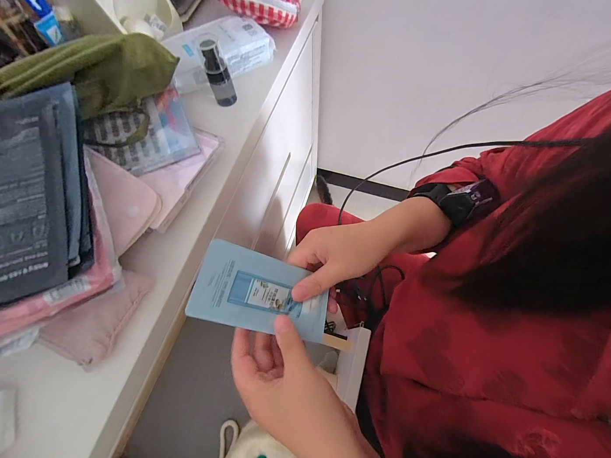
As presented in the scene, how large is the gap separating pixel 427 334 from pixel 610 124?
252mm

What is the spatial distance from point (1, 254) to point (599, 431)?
1.483ft

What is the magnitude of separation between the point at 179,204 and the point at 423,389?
1.160 feet

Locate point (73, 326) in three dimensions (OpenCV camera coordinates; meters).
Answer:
(-0.233, 0.098, 0.261)

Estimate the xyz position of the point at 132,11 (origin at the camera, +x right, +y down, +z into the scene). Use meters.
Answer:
(-0.302, -0.381, 0.455)

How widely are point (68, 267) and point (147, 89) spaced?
0.26 meters

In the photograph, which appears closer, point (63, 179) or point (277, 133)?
point (63, 179)

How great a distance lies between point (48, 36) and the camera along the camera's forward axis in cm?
35.6

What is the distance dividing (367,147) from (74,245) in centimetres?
95.5

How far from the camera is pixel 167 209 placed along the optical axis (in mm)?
311

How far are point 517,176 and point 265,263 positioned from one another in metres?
0.28

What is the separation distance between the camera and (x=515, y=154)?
28.8cm

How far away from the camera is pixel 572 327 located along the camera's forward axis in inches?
7.12

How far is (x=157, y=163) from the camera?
0.33 m

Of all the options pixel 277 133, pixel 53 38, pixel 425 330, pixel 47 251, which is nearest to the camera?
pixel 47 251

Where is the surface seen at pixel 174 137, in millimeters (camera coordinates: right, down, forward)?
(-177, -124, 352)

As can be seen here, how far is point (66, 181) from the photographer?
25.3 cm

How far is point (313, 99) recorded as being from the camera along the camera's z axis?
816mm

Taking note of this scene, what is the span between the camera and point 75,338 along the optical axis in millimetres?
261

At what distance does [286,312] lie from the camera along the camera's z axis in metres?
0.26

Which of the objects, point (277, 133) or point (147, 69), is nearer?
point (147, 69)

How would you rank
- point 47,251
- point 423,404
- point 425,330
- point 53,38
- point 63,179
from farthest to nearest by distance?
1. point 53,38
2. point 425,330
3. point 423,404
4. point 63,179
5. point 47,251
